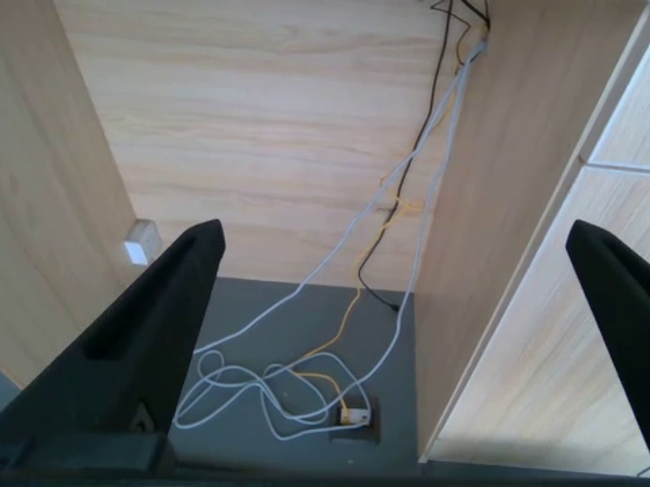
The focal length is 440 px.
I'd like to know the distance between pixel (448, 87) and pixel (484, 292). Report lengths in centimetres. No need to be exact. roughly 40 centimetres
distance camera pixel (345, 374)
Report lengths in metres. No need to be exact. roughly 1.09 metres
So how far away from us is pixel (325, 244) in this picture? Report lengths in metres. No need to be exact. roughly 1.15 metres
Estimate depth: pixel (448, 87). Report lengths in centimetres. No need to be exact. roughly 81 centimetres
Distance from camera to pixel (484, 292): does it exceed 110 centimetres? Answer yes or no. no
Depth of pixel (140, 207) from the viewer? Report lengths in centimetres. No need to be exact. roughly 114 centimetres
